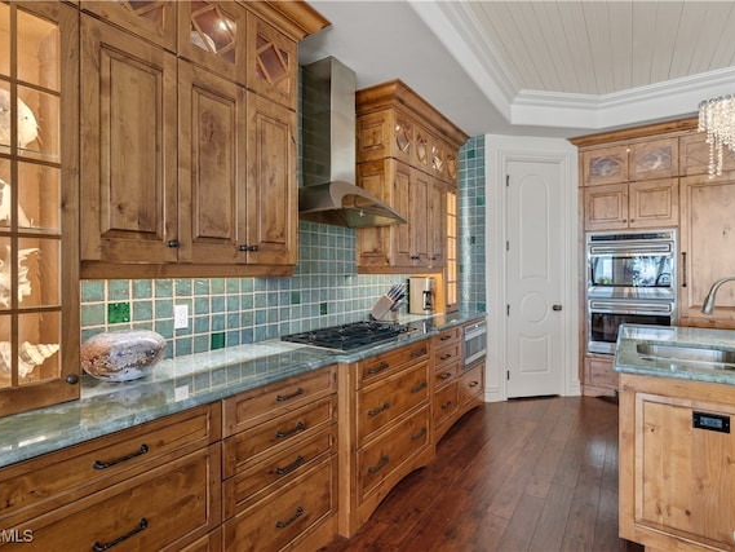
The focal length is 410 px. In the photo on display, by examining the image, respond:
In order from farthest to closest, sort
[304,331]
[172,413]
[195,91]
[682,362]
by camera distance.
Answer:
[304,331], [682,362], [195,91], [172,413]

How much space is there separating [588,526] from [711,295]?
4.42 ft

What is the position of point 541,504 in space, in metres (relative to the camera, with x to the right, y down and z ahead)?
(1.01, 1.33, 2.41)

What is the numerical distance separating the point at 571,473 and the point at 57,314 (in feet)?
9.93

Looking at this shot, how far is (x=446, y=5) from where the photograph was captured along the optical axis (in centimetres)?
238

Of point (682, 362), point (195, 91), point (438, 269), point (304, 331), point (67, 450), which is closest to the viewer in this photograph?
point (67, 450)

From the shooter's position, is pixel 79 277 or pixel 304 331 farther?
pixel 304 331

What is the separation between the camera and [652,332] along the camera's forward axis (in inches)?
108

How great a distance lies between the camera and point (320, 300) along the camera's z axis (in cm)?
288

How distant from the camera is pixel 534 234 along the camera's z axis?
440cm

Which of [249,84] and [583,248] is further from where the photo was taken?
[583,248]

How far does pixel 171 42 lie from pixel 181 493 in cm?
165

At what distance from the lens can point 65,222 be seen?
1255mm

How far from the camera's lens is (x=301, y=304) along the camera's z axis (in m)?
2.70

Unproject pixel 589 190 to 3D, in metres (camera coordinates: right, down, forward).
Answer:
(2.35, -0.90, 4.39)

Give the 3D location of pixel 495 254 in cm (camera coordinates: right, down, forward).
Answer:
(133, -23, 430)

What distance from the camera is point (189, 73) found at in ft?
5.33

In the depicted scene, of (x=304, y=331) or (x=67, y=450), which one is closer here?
(x=67, y=450)

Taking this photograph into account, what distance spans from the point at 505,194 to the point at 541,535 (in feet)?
10.3

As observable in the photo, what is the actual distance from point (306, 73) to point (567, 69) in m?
2.24

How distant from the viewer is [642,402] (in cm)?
190

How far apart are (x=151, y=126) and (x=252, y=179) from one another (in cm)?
50

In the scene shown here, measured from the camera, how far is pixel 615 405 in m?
4.10
